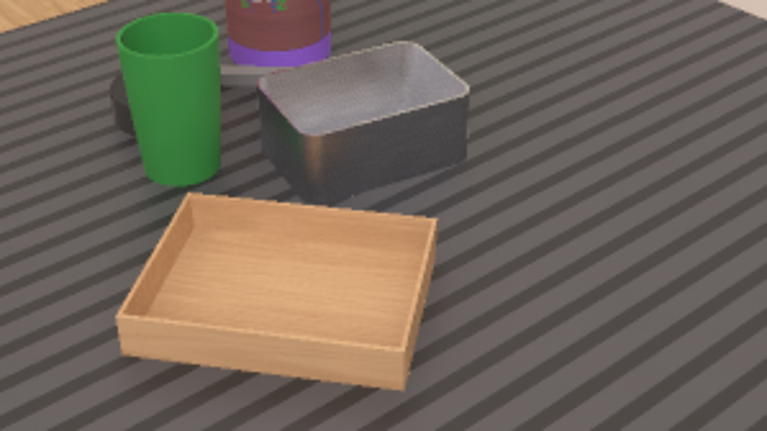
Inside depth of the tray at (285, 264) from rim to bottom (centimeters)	1.9 cm
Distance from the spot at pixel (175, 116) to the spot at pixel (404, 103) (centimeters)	14.9 cm
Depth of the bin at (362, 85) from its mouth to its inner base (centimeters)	4.0 cm
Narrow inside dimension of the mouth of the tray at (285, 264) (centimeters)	8.8 cm
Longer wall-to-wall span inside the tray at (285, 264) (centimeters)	11.8 cm
